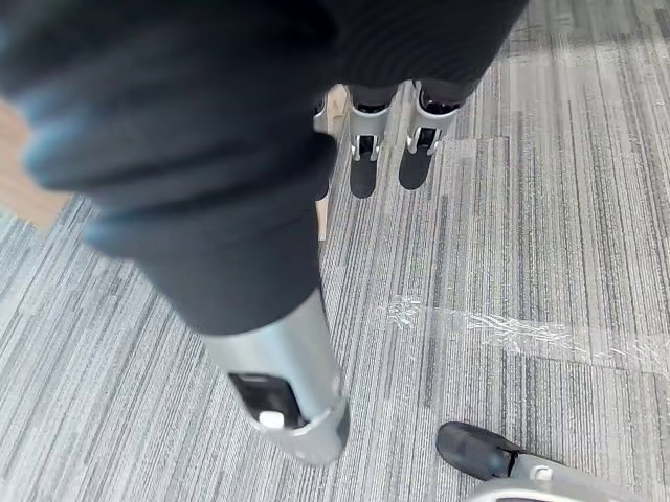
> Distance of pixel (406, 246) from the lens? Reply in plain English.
65.8 centimeters or so.
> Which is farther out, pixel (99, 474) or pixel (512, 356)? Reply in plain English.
pixel (99, 474)
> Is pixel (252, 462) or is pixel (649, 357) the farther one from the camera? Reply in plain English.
Pixel (252, 462), it's more distant.
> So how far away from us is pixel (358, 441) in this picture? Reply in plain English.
54.9 centimeters from the camera.
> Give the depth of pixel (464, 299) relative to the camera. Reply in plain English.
Pixel (464, 299) sits about 57.8 centimeters away.
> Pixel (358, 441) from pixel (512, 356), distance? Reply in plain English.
Just about 29.5 centimeters.
